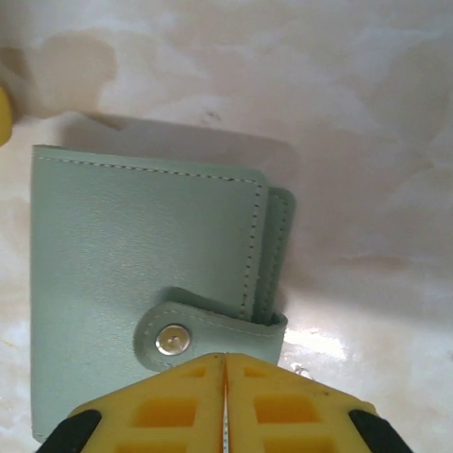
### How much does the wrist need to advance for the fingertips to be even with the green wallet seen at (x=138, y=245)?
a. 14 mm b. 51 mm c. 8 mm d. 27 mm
d

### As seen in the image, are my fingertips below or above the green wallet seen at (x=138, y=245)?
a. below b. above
a

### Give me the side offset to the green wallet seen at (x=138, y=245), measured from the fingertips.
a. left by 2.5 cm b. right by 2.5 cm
a

